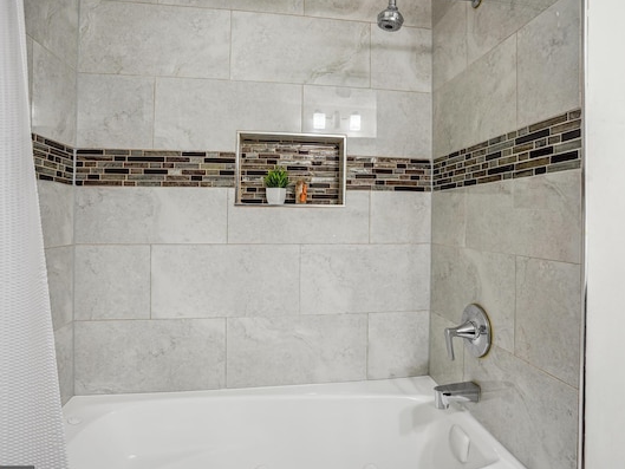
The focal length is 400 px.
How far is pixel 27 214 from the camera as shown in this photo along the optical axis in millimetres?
844

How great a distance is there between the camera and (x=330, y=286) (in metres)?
1.73

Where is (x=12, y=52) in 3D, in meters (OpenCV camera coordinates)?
(-0.62, -0.37, 0.85)

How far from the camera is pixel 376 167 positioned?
1.75 metres

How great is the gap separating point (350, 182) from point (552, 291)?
0.95 meters

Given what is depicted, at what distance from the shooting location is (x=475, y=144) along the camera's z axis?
1.41m

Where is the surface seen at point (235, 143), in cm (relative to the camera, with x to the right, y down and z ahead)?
(-32, -38, 168)

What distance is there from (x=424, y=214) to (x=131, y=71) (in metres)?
1.37

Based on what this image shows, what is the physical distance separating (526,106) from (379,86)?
76 centimetres

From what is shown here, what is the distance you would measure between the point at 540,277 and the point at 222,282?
118cm

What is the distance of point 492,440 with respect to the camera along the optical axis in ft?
4.09

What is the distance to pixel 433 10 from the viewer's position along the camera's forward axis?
5.81ft

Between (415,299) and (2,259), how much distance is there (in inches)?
58.1

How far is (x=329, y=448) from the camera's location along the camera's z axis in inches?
62.0

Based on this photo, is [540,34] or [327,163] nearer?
[540,34]

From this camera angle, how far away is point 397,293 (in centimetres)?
177

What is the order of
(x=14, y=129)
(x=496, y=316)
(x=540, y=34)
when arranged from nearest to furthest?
(x=14, y=129)
(x=540, y=34)
(x=496, y=316)

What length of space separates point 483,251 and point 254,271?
913 millimetres

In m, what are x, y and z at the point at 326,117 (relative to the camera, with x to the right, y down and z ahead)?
(0.06, -0.51, 1.73)

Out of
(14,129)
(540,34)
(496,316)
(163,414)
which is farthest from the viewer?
(163,414)

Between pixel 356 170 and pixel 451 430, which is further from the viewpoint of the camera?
pixel 356 170

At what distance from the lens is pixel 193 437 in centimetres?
155

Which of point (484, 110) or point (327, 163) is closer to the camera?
point (484, 110)
